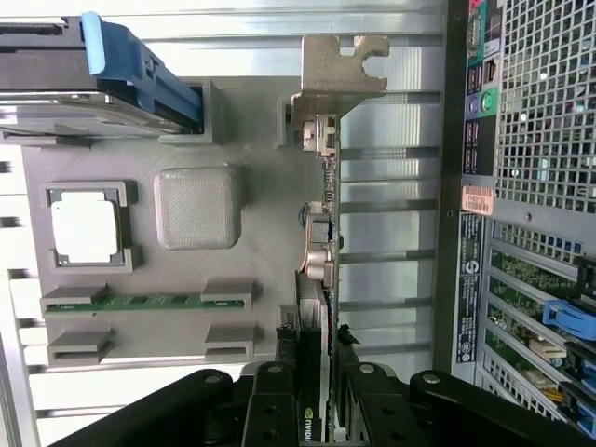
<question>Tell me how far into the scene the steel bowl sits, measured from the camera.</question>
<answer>The camera can't see the steel bowl from here.</answer>
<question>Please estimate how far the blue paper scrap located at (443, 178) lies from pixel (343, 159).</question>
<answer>No blue paper scrap in view, so I can't say.</answer>
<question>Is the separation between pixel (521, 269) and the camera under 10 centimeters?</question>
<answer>Nope.</answer>
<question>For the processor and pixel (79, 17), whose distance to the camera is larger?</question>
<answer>The processor is the farther one.</answer>
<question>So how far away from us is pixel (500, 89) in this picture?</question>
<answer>Maybe 21.3 centimeters.</answer>
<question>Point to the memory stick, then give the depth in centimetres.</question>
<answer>(140, 303), 25.9 centimeters</answer>
